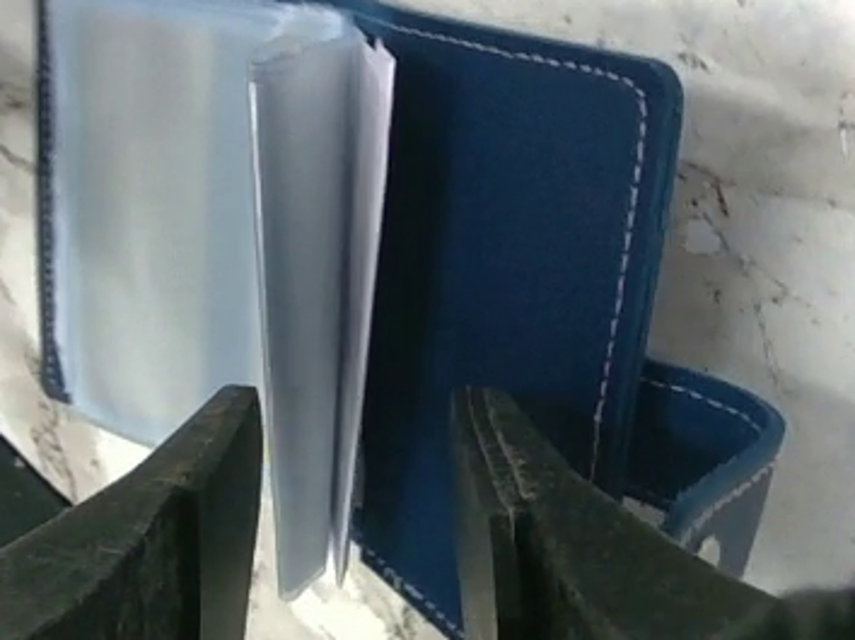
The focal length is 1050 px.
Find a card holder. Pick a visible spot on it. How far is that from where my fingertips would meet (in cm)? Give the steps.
Where the fingertips would meet: pixel (358, 407), depth ≈ 14.9 cm
Card holder: pixel (537, 124), depth ≈ 14.7 cm
Forward = object depth - fingertip depth = 14.7 - 14.9 = -0.2 cm
Right of the fingertips ≈ 2.5 cm
Down from the fingertips ≈ -4.0 cm
Total distance = √(forward² + right² + down²) = √((-0.2)² + 2.5² + (-4.0)²) = 4.7 cm
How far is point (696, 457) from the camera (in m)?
0.154
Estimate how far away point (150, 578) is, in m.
0.084
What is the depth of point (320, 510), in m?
0.176
